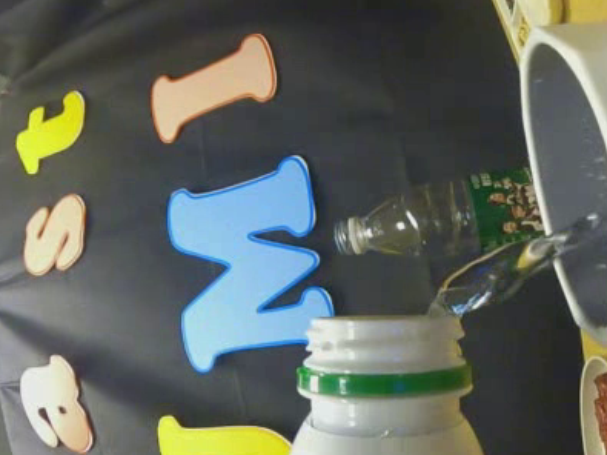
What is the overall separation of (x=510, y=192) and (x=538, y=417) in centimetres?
48.1

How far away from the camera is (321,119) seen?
87.1 centimetres

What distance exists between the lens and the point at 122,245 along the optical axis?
0.986m

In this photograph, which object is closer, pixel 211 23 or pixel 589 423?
pixel 589 423

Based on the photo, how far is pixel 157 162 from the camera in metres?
0.997

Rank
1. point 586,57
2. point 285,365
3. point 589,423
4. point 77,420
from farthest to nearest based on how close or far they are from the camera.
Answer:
point 77,420, point 285,365, point 589,423, point 586,57

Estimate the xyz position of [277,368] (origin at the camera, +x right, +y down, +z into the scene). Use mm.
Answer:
(-47, 259, 792)

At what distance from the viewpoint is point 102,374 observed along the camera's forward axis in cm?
94.2

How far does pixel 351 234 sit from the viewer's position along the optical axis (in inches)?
14.90

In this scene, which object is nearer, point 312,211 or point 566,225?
point 566,225

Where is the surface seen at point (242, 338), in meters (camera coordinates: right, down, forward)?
(-0.108, 0.211, 0.832)

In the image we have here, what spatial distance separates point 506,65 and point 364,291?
0.494 metres

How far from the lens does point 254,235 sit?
0.873 m

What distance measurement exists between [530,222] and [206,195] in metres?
0.706

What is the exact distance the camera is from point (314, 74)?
89.7 centimetres

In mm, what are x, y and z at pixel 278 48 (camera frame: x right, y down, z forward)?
(-61, -405, 938)

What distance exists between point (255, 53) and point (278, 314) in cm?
58.4

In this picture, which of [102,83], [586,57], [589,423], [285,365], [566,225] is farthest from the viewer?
[102,83]

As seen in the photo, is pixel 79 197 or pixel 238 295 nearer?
pixel 238 295

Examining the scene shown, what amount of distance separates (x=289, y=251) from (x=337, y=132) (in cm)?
24.4

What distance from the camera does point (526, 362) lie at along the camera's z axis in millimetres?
634

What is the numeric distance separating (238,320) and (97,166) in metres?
0.543

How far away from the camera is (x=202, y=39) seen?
1017 mm
